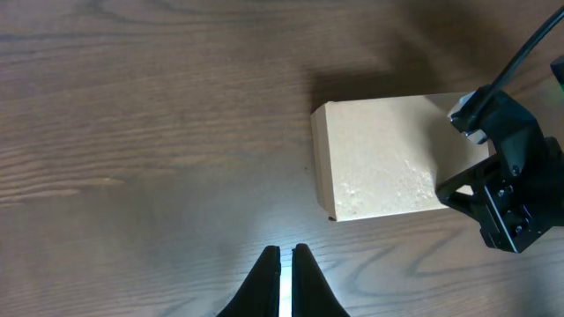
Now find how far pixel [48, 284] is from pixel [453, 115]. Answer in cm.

54.1

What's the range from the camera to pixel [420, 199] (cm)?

33.1

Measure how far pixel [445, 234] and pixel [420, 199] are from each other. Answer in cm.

15.9

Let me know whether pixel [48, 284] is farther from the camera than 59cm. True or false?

False

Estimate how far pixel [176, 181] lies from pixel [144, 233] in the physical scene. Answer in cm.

8.5

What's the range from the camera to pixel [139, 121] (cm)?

40.6

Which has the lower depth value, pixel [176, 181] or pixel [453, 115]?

pixel [453, 115]

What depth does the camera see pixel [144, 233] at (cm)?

40.3

